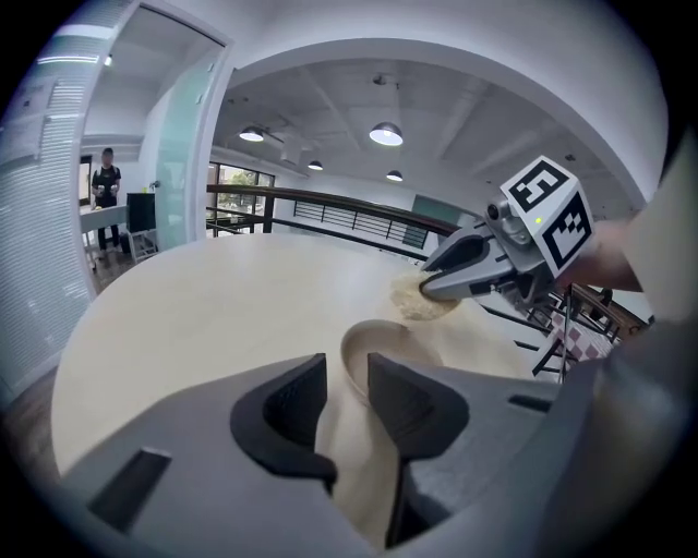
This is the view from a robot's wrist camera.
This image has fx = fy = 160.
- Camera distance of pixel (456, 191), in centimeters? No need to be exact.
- Depth: 381 cm.
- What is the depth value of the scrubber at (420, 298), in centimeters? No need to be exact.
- About 18 cm from the camera.
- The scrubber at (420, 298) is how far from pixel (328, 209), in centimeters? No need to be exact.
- It comes to 502 cm.
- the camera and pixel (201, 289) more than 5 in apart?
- yes
